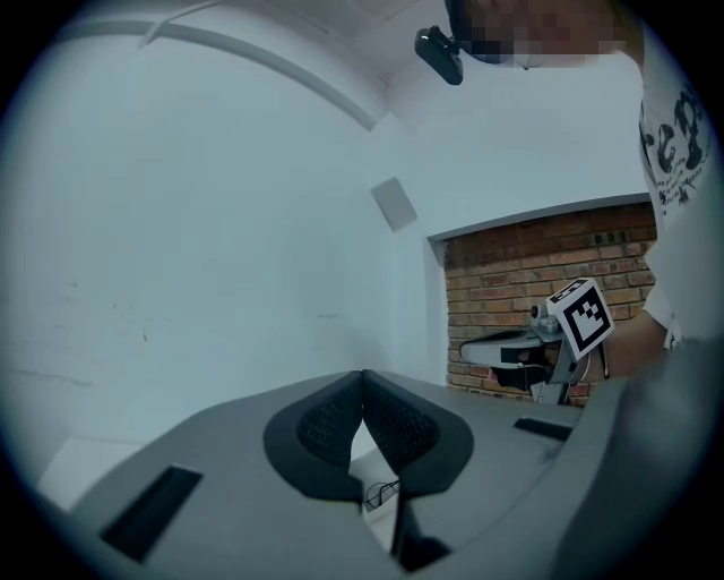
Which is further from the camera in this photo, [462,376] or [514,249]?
[462,376]

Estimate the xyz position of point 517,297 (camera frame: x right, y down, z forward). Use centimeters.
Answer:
(68.9, 4.6, 60.7)

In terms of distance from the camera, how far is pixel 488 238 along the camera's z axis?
2.327 feet

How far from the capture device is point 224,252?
0.353 meters

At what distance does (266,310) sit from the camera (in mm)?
418

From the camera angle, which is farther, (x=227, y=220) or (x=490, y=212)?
(x=490, y=212)

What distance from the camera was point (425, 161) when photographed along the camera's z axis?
0.768m

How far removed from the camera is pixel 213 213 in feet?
1.089

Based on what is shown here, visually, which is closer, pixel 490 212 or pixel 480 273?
pixel 490 212

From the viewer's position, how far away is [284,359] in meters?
0.433

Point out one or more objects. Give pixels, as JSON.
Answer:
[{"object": "glasses", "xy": [382, 494]}]

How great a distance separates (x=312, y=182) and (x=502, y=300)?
3.080ft

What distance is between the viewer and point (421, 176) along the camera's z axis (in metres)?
0.783

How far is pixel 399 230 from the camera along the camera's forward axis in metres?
0.827

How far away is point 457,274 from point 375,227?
1.591 feet

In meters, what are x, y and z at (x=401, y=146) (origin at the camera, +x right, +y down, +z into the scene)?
(0.229, -0.839, 0.840)

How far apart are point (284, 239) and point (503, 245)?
0.914m

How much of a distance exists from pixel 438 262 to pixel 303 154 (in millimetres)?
789
